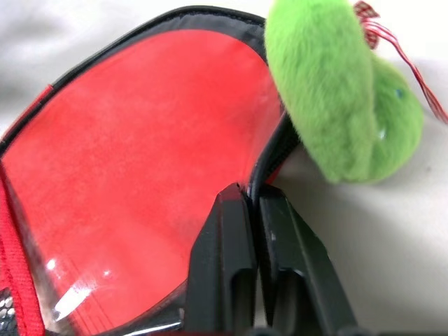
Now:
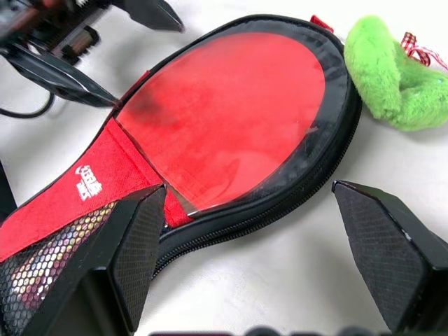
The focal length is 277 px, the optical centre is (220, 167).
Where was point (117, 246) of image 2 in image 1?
on the gripper
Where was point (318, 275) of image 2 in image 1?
out of view
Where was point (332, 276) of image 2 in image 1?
out of view
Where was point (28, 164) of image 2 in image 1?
out of view
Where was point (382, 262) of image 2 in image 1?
on the gripper
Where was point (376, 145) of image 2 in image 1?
hidden
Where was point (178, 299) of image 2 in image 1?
out of view
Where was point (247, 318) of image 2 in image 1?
out of view
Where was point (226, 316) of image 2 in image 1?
out of view
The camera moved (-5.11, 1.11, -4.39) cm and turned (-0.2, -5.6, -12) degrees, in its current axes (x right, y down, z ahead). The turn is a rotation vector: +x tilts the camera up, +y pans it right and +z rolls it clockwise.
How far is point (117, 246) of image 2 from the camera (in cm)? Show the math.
Match in image 1: it moves with the camera, so can't triangulate
Estimated depth ≈ 6.3 cm
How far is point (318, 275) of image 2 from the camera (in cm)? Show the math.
Match in image 1: out of view, so can't triangulate
Estimated depth ≈ 13.2 cm
